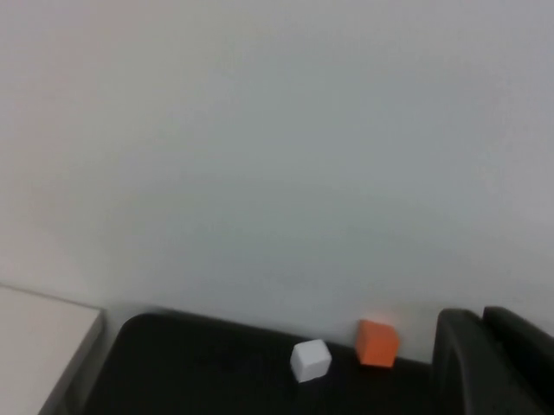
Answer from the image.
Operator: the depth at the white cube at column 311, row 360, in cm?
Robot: about 57.2 cm
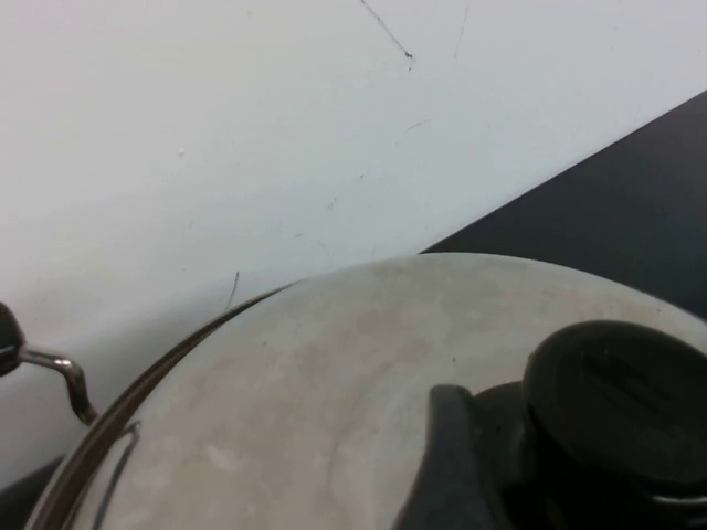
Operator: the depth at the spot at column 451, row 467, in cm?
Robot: about 8.5 cm
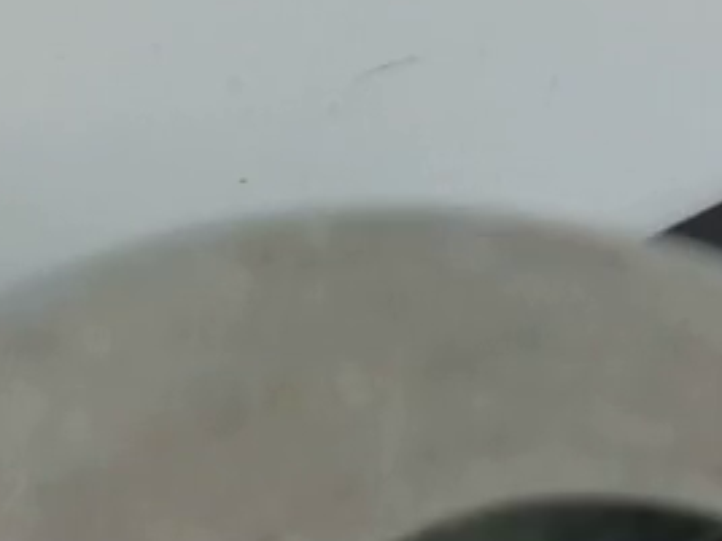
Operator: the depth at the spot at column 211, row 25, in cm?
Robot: about 32.9 cm
